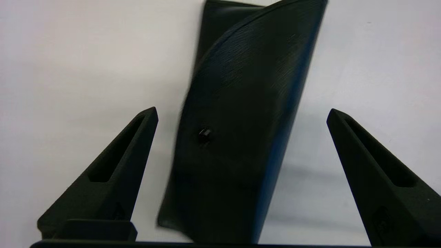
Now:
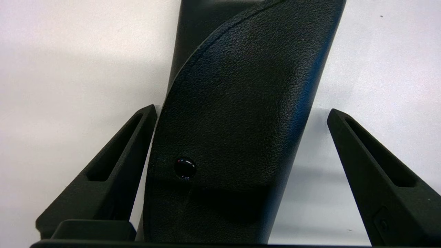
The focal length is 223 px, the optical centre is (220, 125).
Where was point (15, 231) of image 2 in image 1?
hidden
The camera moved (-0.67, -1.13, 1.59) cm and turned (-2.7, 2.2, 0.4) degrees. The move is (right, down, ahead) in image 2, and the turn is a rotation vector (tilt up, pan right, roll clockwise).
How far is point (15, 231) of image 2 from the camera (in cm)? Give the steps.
In image 1: hidden, so can't triangulate
Depth by eye ≈ 16.4 cm
